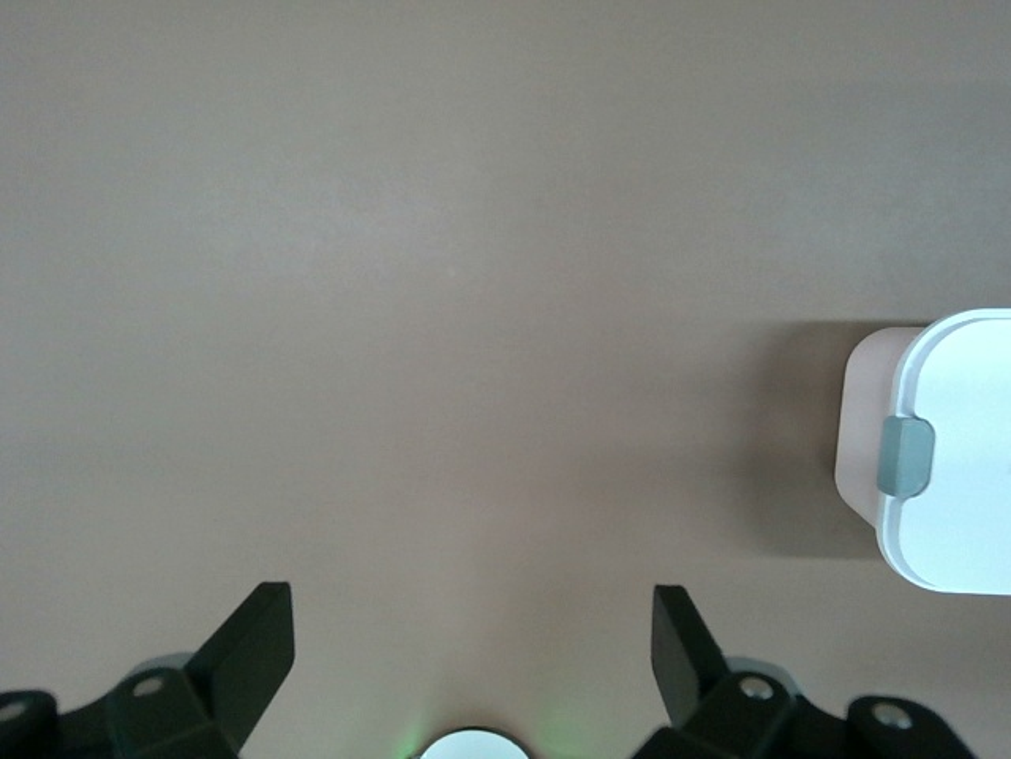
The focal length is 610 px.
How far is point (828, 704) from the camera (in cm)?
69.4
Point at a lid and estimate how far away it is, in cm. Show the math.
Location: (945, 441)
Edges: (943, 320), (943, 590)
Apparent size = 590 - 320 = 270 px
Physical size ≈ 22.4 cm
Depth = focal length * physical size / apparent size = 610 * 22.4 / 270 = 50.6 cm
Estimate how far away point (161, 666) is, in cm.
11.0
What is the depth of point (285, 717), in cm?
71.5
